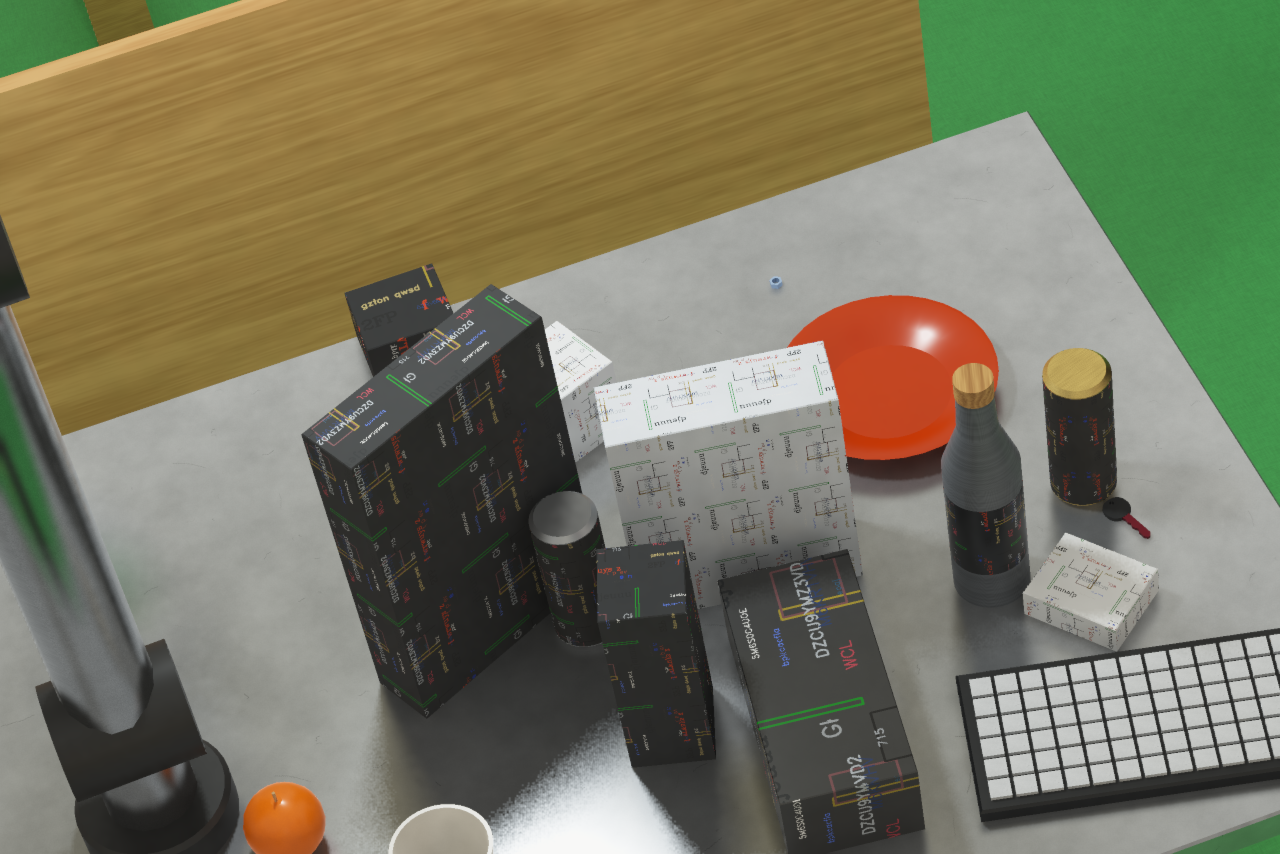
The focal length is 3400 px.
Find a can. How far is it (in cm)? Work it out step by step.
Position in the image: (1080, 426)
Edges: (1046, 429), (1114, 424)
Apparent span = sqrt((1114 - 1046)**2 + (429 - 424)**2) = 68 px
Real span ~ 5.2 cm
Distance from the camera = focal length * real span / apparent span = 3400 * 5.2 / 68 = 260.0 cm
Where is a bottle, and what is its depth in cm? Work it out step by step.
Position in the image: (984, 497)
Edges: (943, 489), (1022, 481)
Apparent span = sqrt((1022 - 943)**2 + (489 - 481)**2) = 79 px
Real span ~ 6.0 cm
Distance from the camera = focal length * real span / apparent span = 3400 * 6.0 / 79 = 258.2 cm
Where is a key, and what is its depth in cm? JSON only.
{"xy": [1123, 513], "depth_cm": 267.2}
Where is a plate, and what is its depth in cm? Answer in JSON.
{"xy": [897, 370], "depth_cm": 280.7}
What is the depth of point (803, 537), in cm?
262.7
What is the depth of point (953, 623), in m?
2.63
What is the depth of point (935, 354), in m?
2.81
